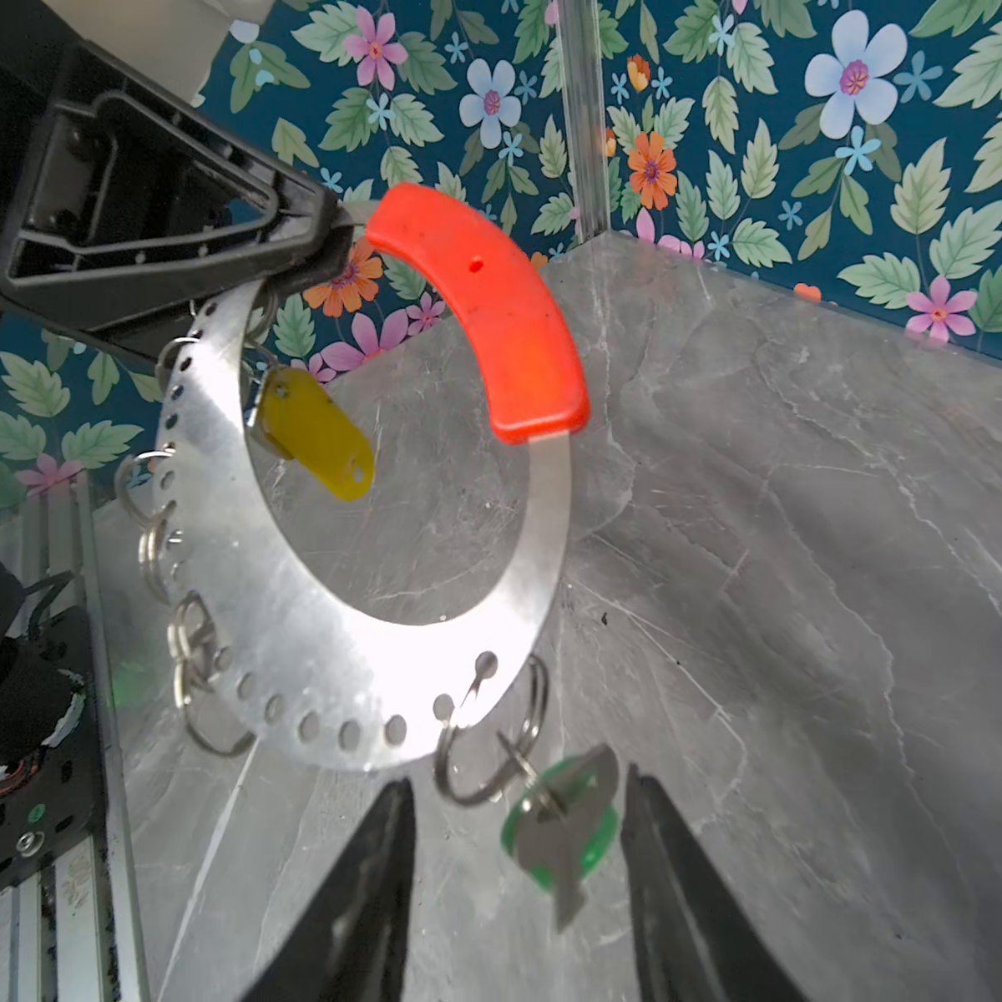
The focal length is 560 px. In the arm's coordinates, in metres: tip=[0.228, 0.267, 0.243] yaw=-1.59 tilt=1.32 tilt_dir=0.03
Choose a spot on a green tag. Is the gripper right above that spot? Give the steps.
Green tag: at (599, 837)
Going straight down, the gripper lands at: (511, 804)
Gap right in the picture ≈ 0.014 m
Gap up in the picture ≈ -0.005 m
Picture right, in the arm's axes = (cos(yaw), sin(yaw)) = (cos(-1.59), sin(-1.59)) = (-0.019, -1.000)
Picture up, in the arm's axes = (-sin(yaw), cos(yaw)) = (1.000, -0.019)
Move = gap right × picture right + gap up × picture up = 0.014 × (-0.019, -1.000) + (-0.005) × (1.000, -0.019) = (-0.005, -0.014) m
Goal = tip + move = (0.228, 0.267) + (-0.005, -0.014) = (0.223, 0.253) m
Length of the move = √((-0.005)² + (-0.014)²) = 0.015 m
Lined up (within 0.02 m)? 0.015 < 0.02, so yes
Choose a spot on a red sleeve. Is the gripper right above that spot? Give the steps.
Red sleeve: at (492, 303)
Going straight down, the gripper lands at: (511, 804)
Gap right in the picture ≈ 0.007 m (measured parallel to the ground, though from here the point appears left of the landing spot)
Gap up in the picture ≈ 0.061 m
Picture right, in the arm's axes = (cos(yaw), sin(yaw)) = (cos(-1.59), sin(-1.59)) = (-0.019, -1.000)
Picture up, in the arm's axes = (-sin(yaw), cos(yaw)) = (1.000, -0.019)
Move = gap right × picture right + gap up × picture up = 0.007 × (-0.019, -1.000) + 0.061 × (1.000, -0.019) = (0.061, -0.008) m
Goal = tip + move = (0.228, 0.267) + (0.061, -0.008) = (0.289, 0.259) m
Length of the move = √(0.061² + (-0.008)²) = 0.062 m
Lined up (within 0.02 m)? 0.062 ≥ 0.02, so no
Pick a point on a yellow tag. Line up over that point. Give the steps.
Yellow tag: at (318, 435)
Going straight down, the gripper lands at: (511, 804)
Gap right in the picture ≈ -0.056 m
Gap up in the picture ≈ 0.096 m
Picture right, in the arm's axes = (cos(yaw), sin(yaw)) = (cos(-1.59), sin(-1.59)) = (-0.019, -1.000)
Picture up, in the arm's axes = (-sin(yaw), cos(yaw)) = (1.000, -0.019)
Move = gap right × picture right + gap up × picture up = -0.056 × (-0.019, -1.000) + 0.096 × (1.000, -0.019) = (0.097, 0.054) m
Goal = tip + move = (0.228, 0.267) + (0.097, 0.054) = (0.325, 0.321) m
Length of the move = √(0.097² + 0.054²) = 0.111 m
Lined up before moving (within 0.02 m)? 0.111 ≥ 0.02, so no
